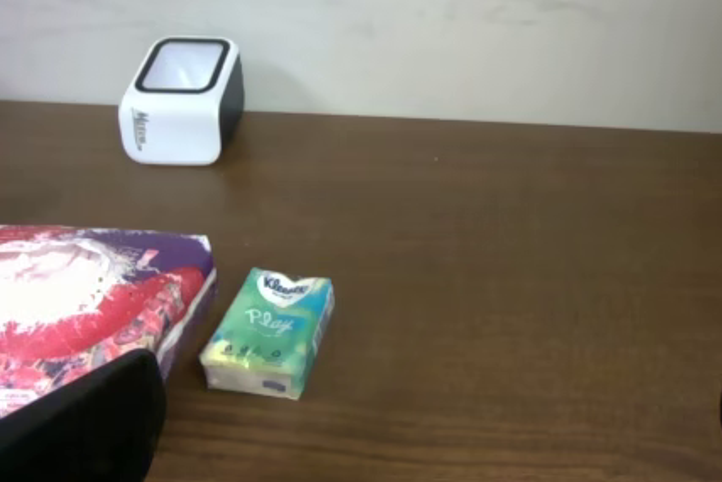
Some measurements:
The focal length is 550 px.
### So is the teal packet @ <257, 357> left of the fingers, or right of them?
left

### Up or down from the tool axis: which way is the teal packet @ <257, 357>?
down

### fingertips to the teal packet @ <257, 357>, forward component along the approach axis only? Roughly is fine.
0.15 meters

